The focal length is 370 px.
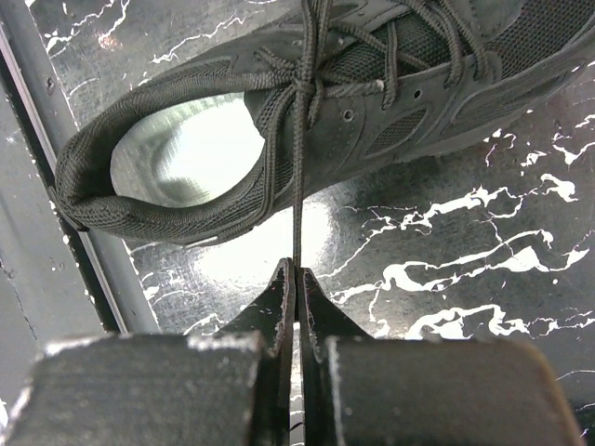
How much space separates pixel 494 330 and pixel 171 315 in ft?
0.73

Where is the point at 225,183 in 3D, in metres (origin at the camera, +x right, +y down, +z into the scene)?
(-0.040, -0.023, 0.191)

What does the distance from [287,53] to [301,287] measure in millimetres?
83

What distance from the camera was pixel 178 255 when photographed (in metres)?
0.26

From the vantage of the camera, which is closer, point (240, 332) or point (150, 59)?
point (240, 332)

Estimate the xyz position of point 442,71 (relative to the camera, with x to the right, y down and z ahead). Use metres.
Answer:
(0.054, -0.060, 0.139)

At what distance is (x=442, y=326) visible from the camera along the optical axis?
0.778 feet

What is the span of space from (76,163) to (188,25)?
0.490ft

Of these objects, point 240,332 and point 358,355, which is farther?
point 240,332

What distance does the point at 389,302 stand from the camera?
24.1 centimetres

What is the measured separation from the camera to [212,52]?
0.15m

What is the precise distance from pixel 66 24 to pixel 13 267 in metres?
0.19

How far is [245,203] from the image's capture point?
157mm

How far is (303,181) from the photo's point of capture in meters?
0.14

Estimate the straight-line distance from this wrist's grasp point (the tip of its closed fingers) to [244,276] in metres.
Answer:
0.12

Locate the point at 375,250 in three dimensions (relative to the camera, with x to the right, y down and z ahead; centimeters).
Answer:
(4.8, 1.5, 23.8)

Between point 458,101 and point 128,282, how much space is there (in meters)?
0.25

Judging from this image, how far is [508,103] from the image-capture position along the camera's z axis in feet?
0.55

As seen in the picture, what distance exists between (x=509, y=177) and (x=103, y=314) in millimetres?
303

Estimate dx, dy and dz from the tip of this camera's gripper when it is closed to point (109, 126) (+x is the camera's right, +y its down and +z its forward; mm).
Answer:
(-78, -61, 1)

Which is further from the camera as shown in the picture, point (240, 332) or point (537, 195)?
point (537, 195)

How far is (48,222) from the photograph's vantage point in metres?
0.28

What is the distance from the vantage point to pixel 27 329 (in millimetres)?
288

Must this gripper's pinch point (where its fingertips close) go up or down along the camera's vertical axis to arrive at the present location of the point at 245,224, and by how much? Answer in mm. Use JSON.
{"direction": "up", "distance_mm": 21}

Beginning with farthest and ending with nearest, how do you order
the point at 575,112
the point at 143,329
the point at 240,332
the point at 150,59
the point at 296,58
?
the point at 143,329 > the point at 150,59 > the point at 575,112 > the point at 296,58 > the point at 240,332

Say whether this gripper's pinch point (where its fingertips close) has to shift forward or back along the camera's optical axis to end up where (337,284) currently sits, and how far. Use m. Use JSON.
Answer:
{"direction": "forward", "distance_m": 0.097}

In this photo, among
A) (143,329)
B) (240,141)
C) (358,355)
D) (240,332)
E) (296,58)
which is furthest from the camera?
(143,329)
